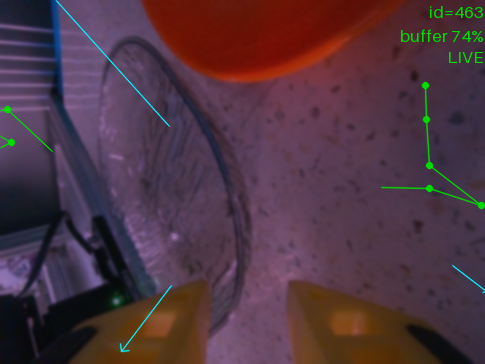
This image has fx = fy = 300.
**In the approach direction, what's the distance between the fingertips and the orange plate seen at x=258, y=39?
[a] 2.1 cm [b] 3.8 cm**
[a]

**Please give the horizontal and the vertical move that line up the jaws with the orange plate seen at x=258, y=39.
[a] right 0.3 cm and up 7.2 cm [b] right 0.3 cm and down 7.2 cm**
[a]

